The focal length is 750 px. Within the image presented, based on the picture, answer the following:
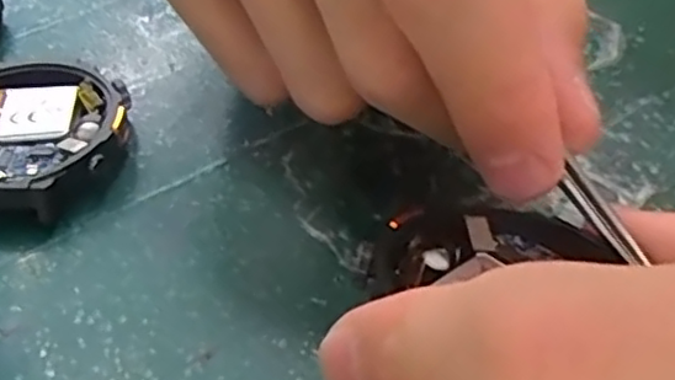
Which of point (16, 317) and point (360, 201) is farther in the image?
point (360, 201)

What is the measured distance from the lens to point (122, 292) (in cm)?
14.5

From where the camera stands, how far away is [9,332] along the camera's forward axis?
0.136m

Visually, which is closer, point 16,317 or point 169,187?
point 16,317

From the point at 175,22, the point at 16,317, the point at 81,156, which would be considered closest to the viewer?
the point at 16,317

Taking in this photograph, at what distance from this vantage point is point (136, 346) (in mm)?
135

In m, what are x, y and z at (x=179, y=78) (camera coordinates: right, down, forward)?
(-0.043, -0.030, 0.200)

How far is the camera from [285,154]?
0.576 ft

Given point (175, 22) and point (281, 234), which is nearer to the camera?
point (281, 234)

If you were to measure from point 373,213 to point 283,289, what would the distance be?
2.7 cm

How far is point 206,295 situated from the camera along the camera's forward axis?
14.5cm

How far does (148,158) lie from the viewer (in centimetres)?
17.5

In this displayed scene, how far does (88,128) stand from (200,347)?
6.5cm

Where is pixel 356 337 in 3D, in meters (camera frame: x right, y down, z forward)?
(0.002, 0.021, 0.106)

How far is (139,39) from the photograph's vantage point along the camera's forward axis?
212 mm

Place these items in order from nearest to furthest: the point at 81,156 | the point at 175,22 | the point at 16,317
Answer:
the point at 16,317
the point at 81,156
the point at 175,22

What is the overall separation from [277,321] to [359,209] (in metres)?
0.034

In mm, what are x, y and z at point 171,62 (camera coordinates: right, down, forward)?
(-46, -35, 204)

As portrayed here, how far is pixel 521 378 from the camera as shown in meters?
0.070

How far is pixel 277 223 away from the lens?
0.524ft

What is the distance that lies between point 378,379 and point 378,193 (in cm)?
6.9

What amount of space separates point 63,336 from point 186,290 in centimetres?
2.5
